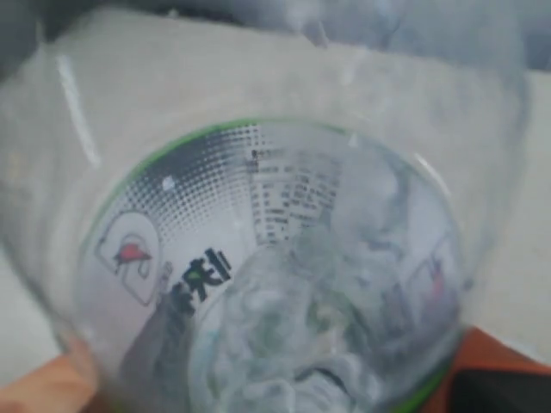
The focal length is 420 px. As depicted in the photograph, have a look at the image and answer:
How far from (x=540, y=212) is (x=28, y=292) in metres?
0.499

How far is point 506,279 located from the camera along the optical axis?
1.186 ft

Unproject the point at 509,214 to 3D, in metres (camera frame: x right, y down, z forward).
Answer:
(0.221, 0.024, 0.402)

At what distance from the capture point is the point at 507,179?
42.4 cm

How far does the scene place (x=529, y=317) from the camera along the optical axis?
33.8 cm

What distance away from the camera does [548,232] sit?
0.383 meters

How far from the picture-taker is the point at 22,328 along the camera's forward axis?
0.402m

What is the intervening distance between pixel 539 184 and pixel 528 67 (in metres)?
0.232

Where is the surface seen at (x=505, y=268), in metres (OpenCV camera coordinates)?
(0.198, 0.068, 0.367)

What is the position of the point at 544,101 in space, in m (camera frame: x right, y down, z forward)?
(0.310, -0.101, 0.492)

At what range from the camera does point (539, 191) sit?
413 mm

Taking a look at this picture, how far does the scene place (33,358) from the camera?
0.381 metres

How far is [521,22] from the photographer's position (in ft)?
1.776

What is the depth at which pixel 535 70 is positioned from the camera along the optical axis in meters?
0.534
